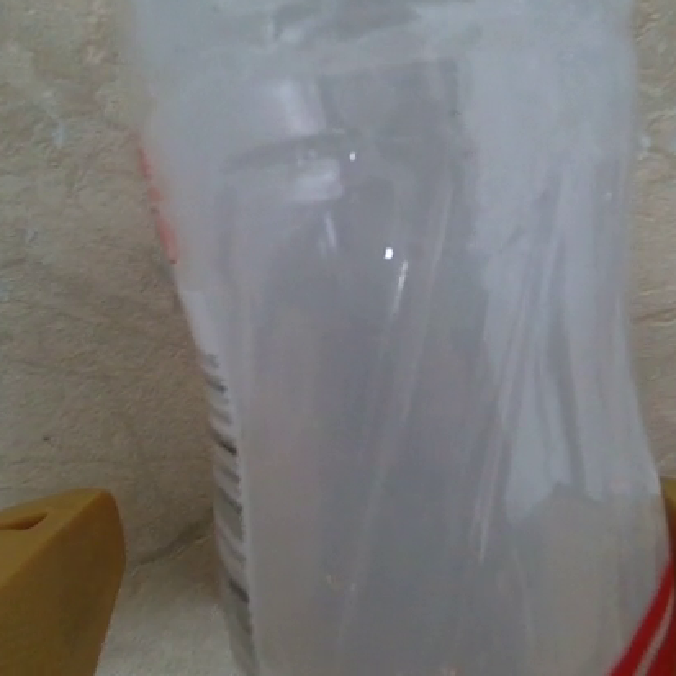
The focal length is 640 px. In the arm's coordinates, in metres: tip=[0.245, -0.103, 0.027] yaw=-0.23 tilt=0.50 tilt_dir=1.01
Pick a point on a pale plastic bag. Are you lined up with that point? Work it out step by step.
Pale plastic bag: at (390, 135)
Going straight down, the gripper lands at: (368, 511)
Offset right in the image ~ 0.004 m
Offset up in the image ~ 0.057 m
Image right, in the arm's axes = (cos(yaw), sin(yaw)) = (cos(-0.23), sin(-0.23)) = (0.974, -0.228)
Image up, in the arm's axes = (-sin(yaw), cos(yaw)) = (0.228, 0.974)
Move = offset right * image right + offset up * image up = 0.004 * (0.974, -0.228) + 0.057 * (0.228, 0.974) = (0.017, 0.055) m
Target = tip + move = (0.245, -0.103) + (0.017, 0.055) = (0.262, -0.048) m
Distance to move = sqrt(0.017**2 + 0.055**2) = 0.058 m
Lined up (within 0.02 m)? 0.058 >= 0.02, so no
